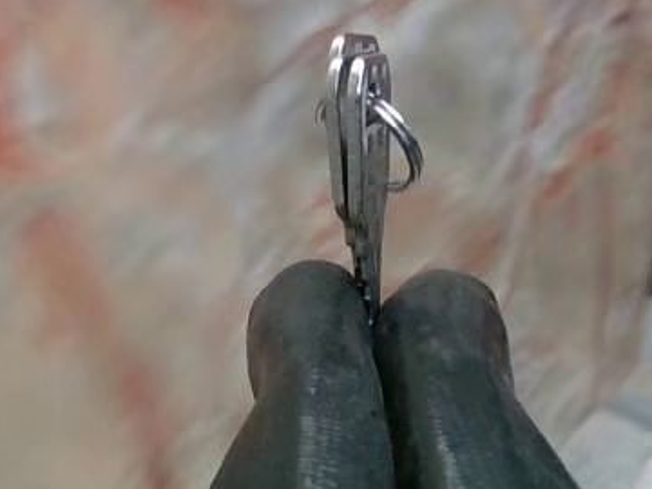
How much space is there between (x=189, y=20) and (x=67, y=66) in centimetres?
7.3

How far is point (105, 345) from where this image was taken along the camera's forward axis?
1.337 ft

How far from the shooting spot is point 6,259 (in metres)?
0.354

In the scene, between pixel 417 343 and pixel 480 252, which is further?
pixel 480 252

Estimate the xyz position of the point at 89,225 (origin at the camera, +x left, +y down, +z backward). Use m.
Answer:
(0.123, -0.010, -0.382)

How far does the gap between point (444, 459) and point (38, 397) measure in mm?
369

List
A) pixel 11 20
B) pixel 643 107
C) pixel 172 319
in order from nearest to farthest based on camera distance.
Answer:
pixel 11 20 < pixel 172 319 < pixel 643 107

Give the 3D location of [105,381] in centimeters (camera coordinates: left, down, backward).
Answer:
(12.6, 7.8, -41.4)

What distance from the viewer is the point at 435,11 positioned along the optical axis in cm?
53.0

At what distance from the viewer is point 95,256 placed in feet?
1.275

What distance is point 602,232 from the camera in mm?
831

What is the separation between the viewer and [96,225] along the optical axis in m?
0.384

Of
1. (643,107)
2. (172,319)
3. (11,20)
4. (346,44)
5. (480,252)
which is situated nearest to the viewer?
(346,44)

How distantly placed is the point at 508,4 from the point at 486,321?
55.3 centimetres

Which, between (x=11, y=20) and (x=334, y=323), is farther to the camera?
(x=11, y=20)

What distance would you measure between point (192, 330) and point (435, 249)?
0.237 m

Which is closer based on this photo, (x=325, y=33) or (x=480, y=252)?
(x=325, y=33)

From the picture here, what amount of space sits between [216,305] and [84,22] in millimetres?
183

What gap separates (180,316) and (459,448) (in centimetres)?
39.1

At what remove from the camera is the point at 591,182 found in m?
0.783

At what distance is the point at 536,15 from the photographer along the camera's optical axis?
623 mm

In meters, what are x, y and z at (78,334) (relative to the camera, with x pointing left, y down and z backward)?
(0.134, 0.048, -0.394)

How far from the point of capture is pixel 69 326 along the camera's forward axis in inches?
15.27
